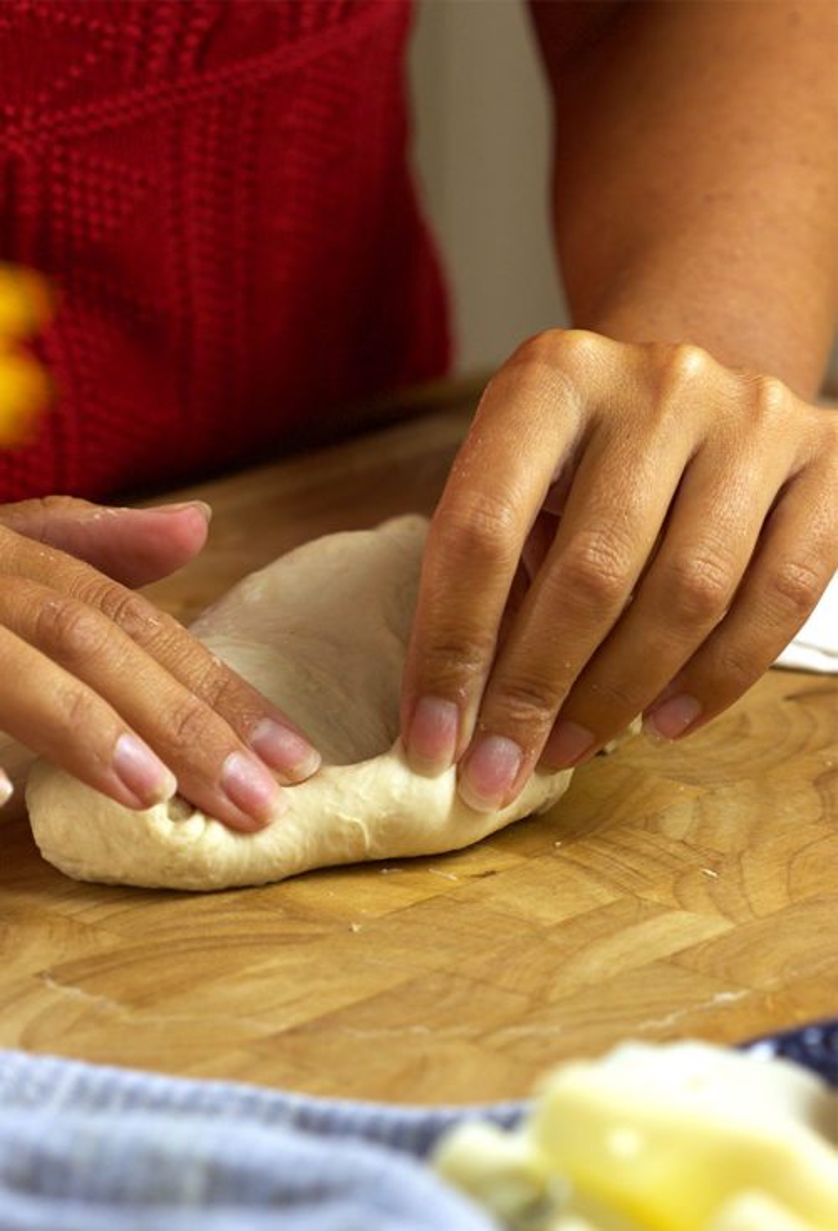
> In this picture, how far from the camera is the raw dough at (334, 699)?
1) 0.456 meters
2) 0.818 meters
2
